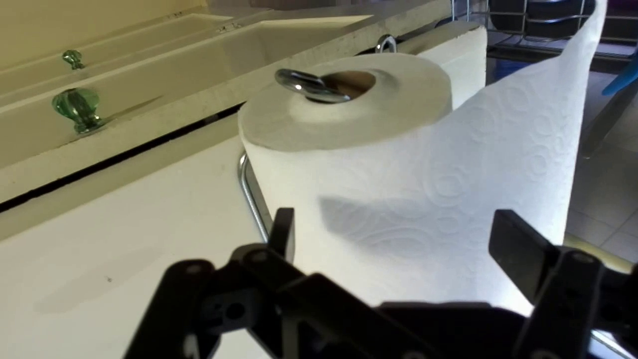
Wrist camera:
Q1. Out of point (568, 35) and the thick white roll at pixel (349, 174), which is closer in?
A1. the thick white roll at pixel (349, 174)

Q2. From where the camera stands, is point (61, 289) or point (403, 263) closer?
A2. point (403, 263)

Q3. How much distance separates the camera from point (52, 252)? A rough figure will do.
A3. 233 millimeters

